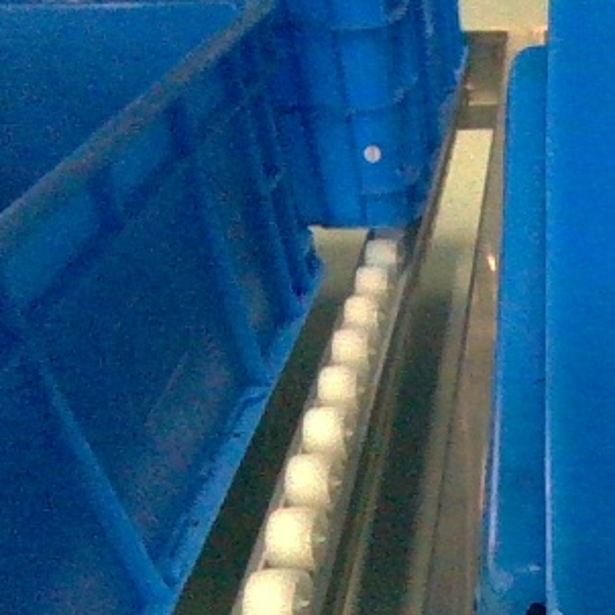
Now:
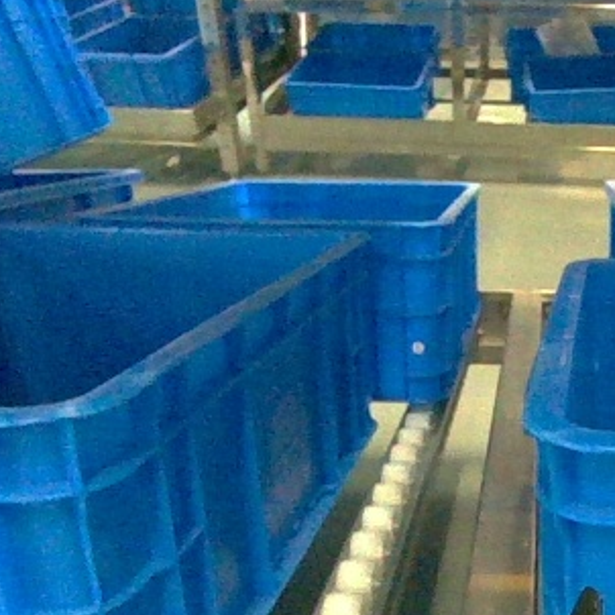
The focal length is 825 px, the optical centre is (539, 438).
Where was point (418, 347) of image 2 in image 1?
[372, 153]
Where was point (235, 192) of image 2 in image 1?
out of view
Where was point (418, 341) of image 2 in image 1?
[371, 144]
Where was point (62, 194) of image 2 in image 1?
out of view
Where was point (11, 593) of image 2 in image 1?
out of view
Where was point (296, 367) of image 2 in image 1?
[159, 262]
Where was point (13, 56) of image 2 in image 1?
out of view
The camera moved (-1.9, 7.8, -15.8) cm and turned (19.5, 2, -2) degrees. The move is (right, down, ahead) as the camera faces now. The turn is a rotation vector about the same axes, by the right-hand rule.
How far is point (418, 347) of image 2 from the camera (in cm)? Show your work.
In image 1: (372, 153)
Lens distortion: small
Corrected for the turn = (372, 153) rotated by (-19.5, -2, 2) degrees = (357, 438)
Disparity in y = 438 - 347 = 91 px
Pixels from centre = 438 - 438 = 0 px
Depth = (focal length * move down - pixels from centre * move ahead) / disparity = (825 * 7.8 - 0 * (-15.8)) / 91 = (6435 - 0) / 91 = 6435 / 91 = 70.7 cm
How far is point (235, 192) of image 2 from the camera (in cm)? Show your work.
In image 1: out of view, so can't triangulate
Estimated depth: about 100.3 cm
